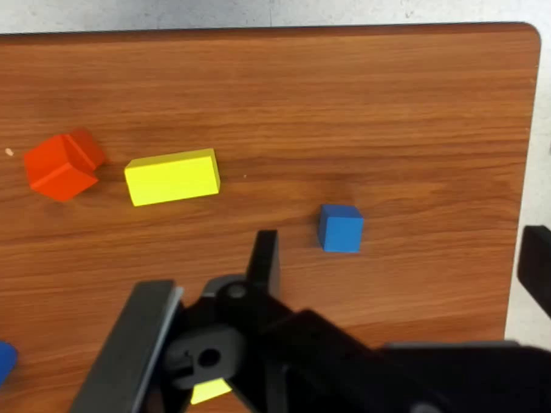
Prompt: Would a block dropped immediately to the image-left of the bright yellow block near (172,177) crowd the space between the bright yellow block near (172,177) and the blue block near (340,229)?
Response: no

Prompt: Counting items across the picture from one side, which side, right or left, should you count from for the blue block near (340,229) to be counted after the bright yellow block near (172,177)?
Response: left

